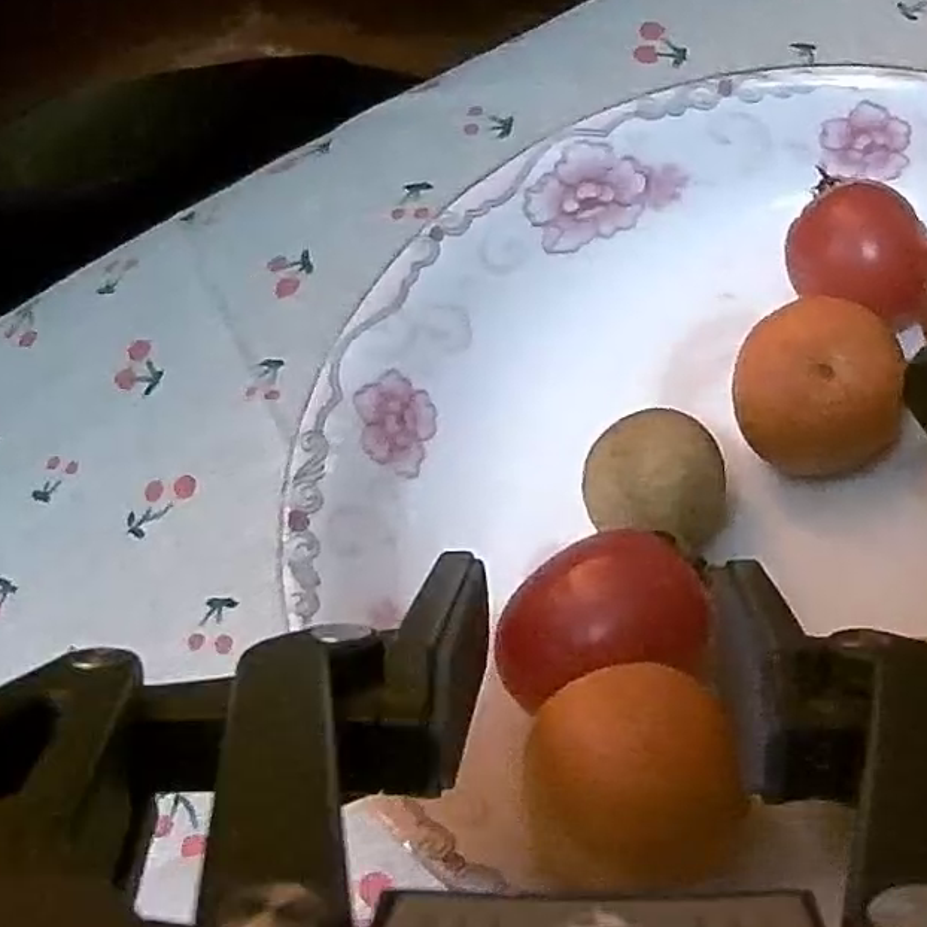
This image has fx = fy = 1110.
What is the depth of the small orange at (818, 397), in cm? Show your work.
Actual size: about 3.0 cm
Endpoints: (818, 297), (818, 476)
Apparent size = 476 - 297 = 179 px
Distance = focal length * actual size / apparent size = 1110 * 3.0 / 179 = 18.6 cm
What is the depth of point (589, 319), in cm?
21.9
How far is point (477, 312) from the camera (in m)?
0.215
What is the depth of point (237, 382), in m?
0.243
